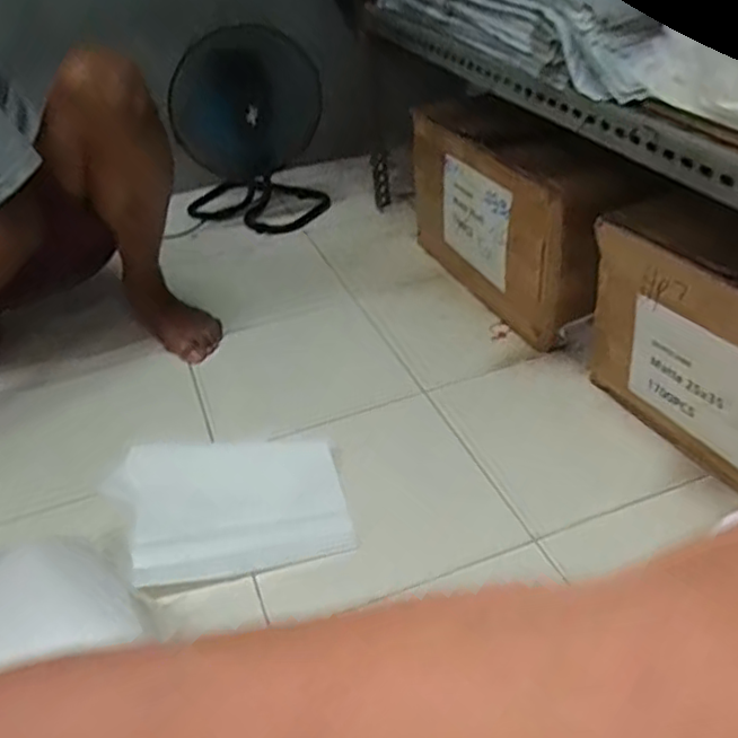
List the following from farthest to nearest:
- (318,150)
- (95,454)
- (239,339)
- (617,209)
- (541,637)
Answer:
(318,150) > (239,339) > (95,454) > (617,209) > (541,637)

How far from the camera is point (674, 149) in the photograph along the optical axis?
0.706 metres

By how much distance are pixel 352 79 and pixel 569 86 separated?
83.0 centimetres

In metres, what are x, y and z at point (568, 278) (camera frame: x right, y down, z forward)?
(0.281, -0.128, 1.029)

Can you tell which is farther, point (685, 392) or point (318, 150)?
point (318, 150)

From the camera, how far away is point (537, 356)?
3.663 feet

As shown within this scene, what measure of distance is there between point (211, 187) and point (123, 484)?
0.939 metres

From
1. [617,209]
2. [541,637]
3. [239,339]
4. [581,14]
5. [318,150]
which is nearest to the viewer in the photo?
[541,637]

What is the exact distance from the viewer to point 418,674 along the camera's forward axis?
0.130 meters

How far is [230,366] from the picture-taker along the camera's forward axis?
3.835ft

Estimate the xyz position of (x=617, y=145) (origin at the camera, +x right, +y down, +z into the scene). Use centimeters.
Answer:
(26.6, -24.0, 78.1)

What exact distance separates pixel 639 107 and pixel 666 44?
0.063 meters

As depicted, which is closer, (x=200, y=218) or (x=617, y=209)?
(x=617, y=209)

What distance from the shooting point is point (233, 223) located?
5.412 feet

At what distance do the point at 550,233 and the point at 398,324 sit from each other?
0.976 ft

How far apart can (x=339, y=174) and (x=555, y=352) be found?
2.670ft

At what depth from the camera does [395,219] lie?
1.558m

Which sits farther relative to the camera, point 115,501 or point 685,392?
point 115,501

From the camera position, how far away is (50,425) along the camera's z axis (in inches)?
40.89

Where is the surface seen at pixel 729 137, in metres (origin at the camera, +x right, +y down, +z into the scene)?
(0.326, -0.210, 0.661)

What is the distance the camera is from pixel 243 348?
1.208 meters

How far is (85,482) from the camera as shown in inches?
37.79

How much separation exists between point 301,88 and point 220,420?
34.25 inches
